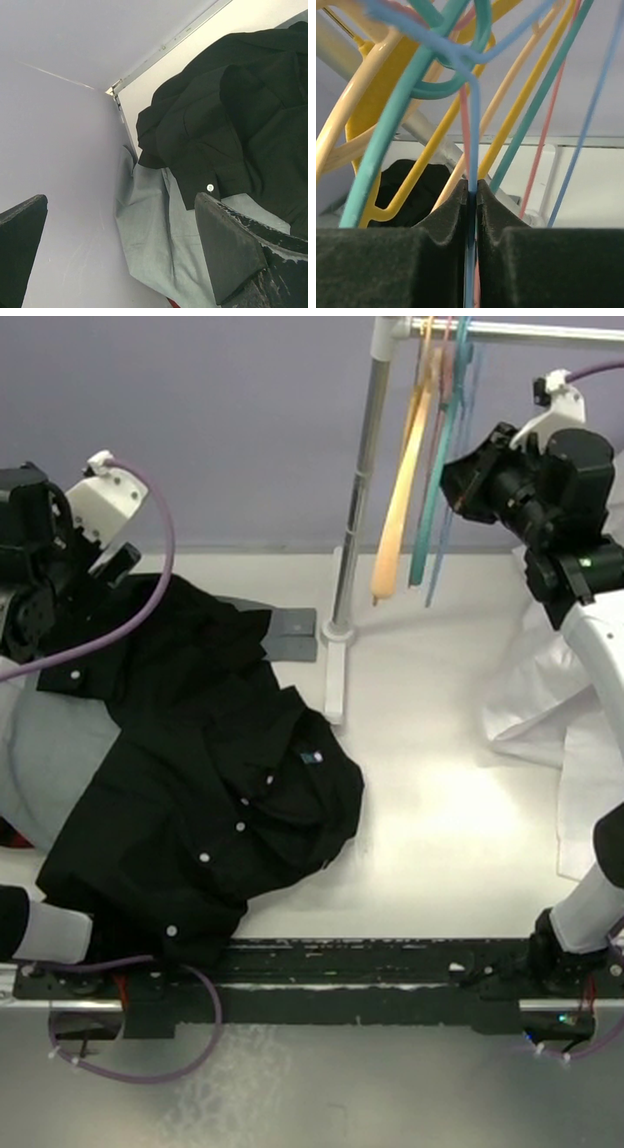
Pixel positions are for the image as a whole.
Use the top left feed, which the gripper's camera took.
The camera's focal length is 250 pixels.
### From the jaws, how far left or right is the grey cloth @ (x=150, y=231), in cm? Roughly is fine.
right: 4 cm

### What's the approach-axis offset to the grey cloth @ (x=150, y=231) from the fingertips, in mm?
about 122 mm

